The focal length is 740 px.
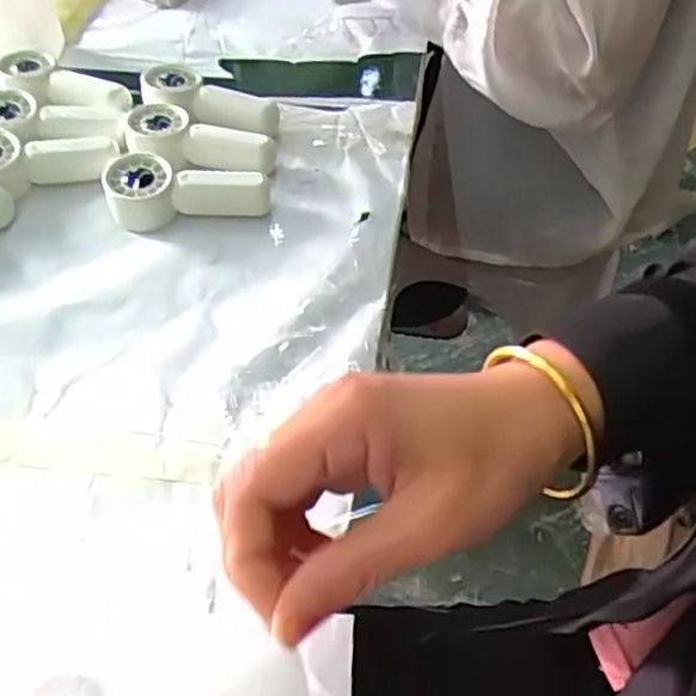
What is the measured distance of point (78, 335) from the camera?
453mm

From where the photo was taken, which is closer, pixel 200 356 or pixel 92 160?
pixel 200 356

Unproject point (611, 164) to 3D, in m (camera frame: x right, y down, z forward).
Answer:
(0.253, -0.176, 0.714)

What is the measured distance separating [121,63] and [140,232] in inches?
9.18

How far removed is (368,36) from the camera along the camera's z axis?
2.268 feet

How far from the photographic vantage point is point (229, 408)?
1.382 feet

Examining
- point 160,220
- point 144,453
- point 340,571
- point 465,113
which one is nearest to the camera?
point 340,571

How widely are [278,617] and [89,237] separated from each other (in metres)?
0.361

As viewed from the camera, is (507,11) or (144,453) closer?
(144,453)

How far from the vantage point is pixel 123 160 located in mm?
520

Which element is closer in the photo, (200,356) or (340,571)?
(340,571)

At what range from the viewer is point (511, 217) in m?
0.788

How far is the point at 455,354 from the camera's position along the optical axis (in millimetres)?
1393

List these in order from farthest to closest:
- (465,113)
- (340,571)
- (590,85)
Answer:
(465,113) > (590,85) > (340,571)

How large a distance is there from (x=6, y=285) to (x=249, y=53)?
0.318 meters

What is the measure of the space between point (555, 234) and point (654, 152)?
0.424 feet

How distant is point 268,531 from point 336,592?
30mm

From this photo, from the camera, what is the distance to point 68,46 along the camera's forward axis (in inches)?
26.48

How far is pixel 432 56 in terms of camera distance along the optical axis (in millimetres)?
677

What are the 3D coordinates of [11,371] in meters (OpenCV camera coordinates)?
(-0.197, 0.014, 0.434)

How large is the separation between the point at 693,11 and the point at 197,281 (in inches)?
18.62

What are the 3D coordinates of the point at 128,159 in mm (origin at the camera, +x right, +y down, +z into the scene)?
(-154, -132, 520)

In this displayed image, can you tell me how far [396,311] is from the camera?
111.5 centimetres
